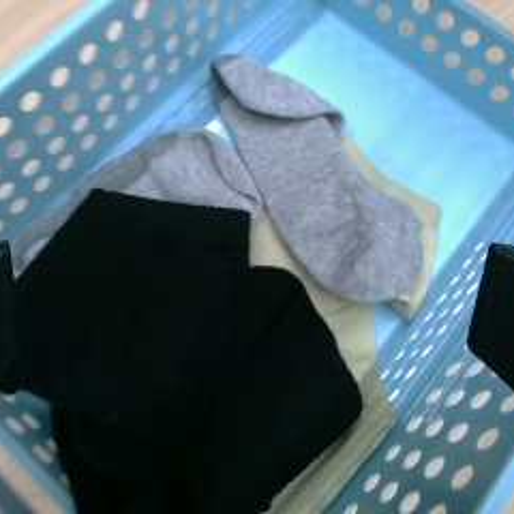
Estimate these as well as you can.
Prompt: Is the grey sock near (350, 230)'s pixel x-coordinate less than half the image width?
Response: No.

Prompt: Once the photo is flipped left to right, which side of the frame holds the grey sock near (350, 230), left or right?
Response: Left.

